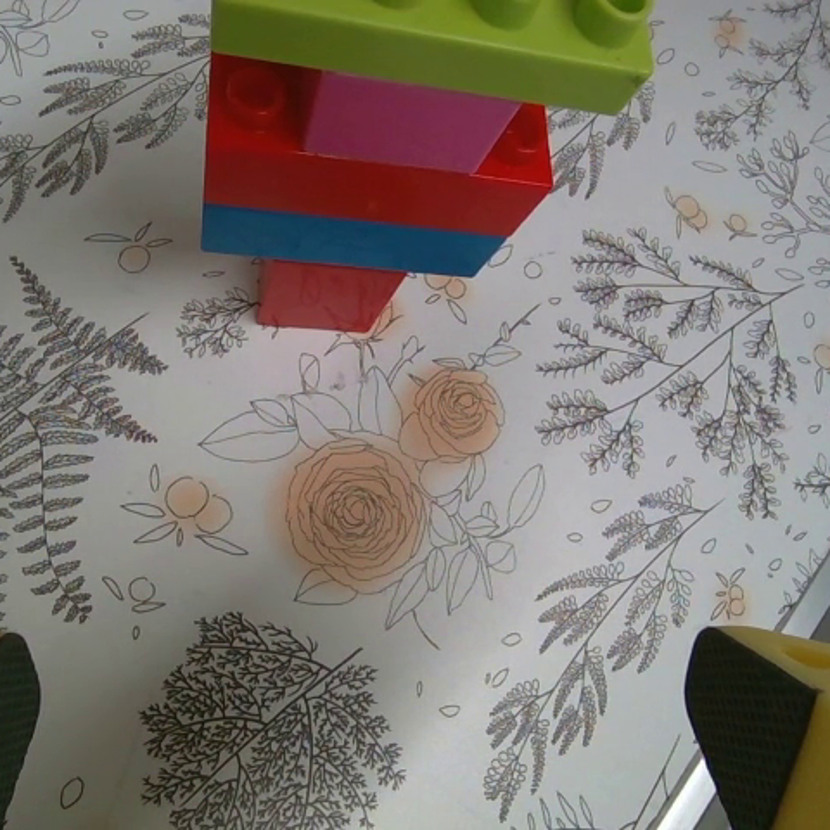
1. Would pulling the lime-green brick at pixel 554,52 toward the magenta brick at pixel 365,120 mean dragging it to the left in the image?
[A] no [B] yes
[B]
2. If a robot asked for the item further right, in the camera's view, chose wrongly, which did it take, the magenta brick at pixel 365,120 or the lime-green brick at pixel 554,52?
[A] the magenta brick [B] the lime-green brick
[A]
